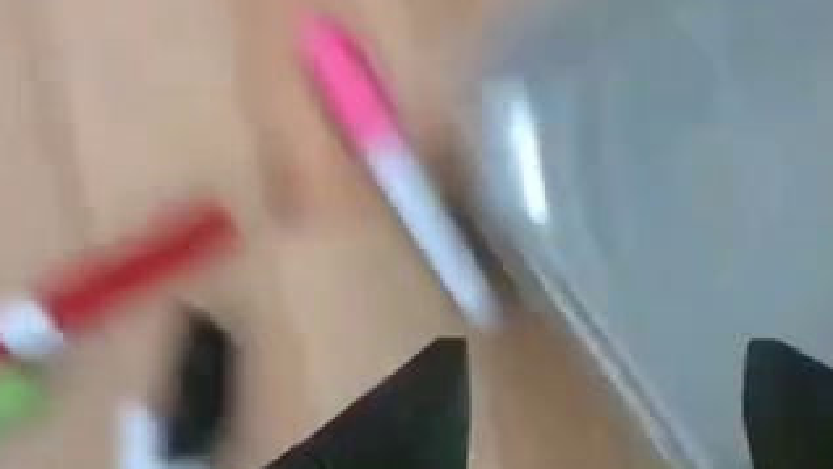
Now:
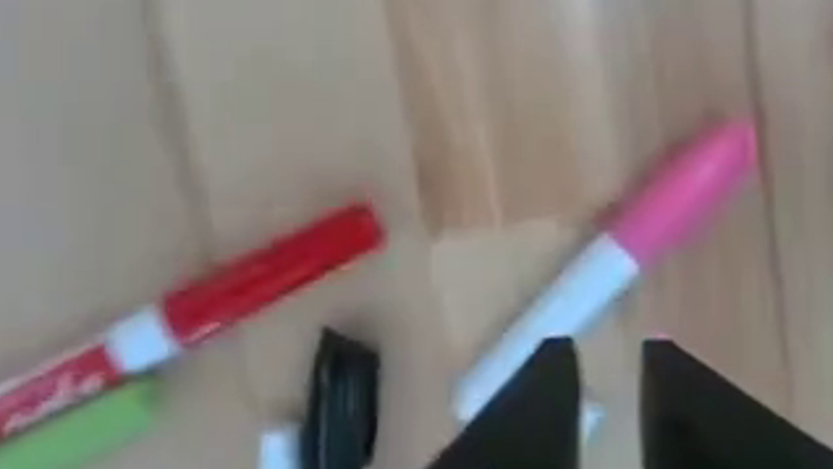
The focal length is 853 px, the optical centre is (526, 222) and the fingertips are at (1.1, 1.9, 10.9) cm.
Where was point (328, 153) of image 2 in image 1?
[187, 157]
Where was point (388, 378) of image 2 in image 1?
[240, 365]
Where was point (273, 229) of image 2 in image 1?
[140, 220]
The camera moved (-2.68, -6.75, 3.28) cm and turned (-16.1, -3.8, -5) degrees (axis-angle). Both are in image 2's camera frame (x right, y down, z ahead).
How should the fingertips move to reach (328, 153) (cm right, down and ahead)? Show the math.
In image 1: (187, 157)
Lens distortion: small
Corrected for the turn = (187, 157) rotated by (16.1, 3.8, 5) degrees = (249, -120)
Disparity in y = -120 − 153 = -273 px
Pixels from centre = -120 − 222 = -342 px
Depth = (focal length × move down − pixels from centre × move ahead) / disparity = (853 × (-6.75) − (-342) × 3.28) / (-273) = (-5757.75 − (-1121.76)) / (-273) = -4635.99 / (-273) = 17.0 cm
Right of the camera = (x − centre x) × depth / focal length = (328 − 526) × 17.0 / 853 = -3.9 cm
Down from the camera = (y − centre y) × depth / focal length = (153 − 222) × 17.0 / 853 = -1.4 cm
Offset = (right, down, depth) − fingertips = (-3.9, -1.4, 17.0) − (1.1, 1.9, 10.9) = (-5.0, -3.3, 6.1) cm
Is that point where the fingertips would close? no
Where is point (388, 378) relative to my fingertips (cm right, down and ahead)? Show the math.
In image 1: (240, 365)
Lens distortion: small
Corrected for the turn = (240, 365) rotated by (16.1, 3.8, 5) degrees = (302, 101)
Disparity in y = 101 − 378 = -277 px
Pixels from centre = 101 − 222 = -121 px
Depth = (focal length × move down − pixels from centre × move ahead) / disparity = (853 × (-6.75) − (-121) × 3.28) / (-277) = (-5757.75 − (-396.88)) / (-277) = -5360.87 / (-277) = 19.4 cm
Right of the camera = (x − centre x) × depth / focal length = (388 − 526) × 19.4 / 853 = -3.1 cm
Down from the camera = (y − centre y) × depth / focal length = (378 − 222) × 19.4 / 853 = 3.5 cm
Offset = (right, down, depth) − fingertips = (-3.1, 3.5, 19.4) − (1.1, 1.9, 10.9) = (-4.2, 1.6, 8.5) cm
Is that point where the fingertips would close? no
